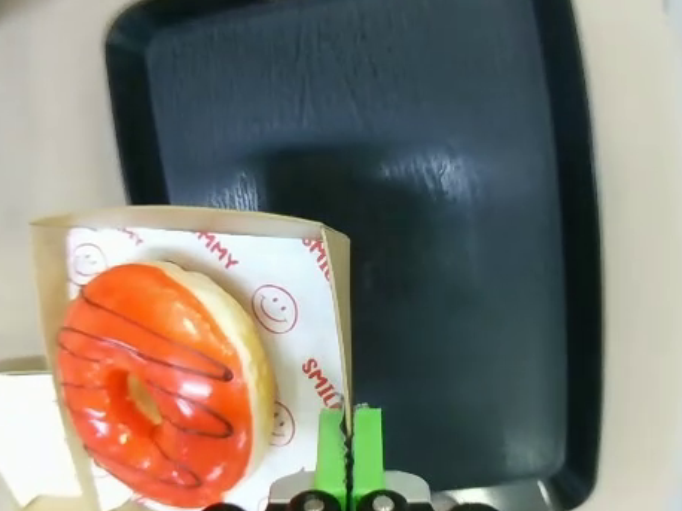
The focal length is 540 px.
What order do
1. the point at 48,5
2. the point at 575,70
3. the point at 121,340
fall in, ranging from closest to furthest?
1. the point at 121,340
2. the point at 575,70
3. the point at 48,5

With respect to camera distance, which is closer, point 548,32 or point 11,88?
point 548,32

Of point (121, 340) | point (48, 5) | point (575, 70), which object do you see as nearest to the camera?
point (121, 340)

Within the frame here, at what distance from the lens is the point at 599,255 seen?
299mm

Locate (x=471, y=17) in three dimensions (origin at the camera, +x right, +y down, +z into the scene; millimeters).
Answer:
(79, -146, 303)

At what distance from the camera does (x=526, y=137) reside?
0.31m

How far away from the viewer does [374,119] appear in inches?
12.59

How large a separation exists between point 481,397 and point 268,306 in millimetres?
240

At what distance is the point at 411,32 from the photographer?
0.31 meters

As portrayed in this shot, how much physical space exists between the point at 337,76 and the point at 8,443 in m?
0.39

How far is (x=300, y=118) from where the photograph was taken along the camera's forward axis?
324mm

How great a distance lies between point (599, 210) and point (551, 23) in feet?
0.38

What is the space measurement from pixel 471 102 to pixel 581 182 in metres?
0.08

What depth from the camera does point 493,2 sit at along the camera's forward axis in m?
0.30

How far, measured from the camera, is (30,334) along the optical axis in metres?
0.38

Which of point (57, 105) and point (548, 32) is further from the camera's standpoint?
point (57, 105)

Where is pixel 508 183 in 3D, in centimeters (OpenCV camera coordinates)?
(10.2, -4.5, 31.9)

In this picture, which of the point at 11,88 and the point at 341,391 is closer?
the point at 341,391

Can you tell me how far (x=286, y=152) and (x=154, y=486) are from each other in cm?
22.4

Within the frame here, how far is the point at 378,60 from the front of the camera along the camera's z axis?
31.3cm

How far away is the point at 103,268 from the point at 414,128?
0.693ft

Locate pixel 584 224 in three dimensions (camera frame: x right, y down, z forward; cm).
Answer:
(14.6, -2.1, 30.4)

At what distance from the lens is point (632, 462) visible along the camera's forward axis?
0.35m
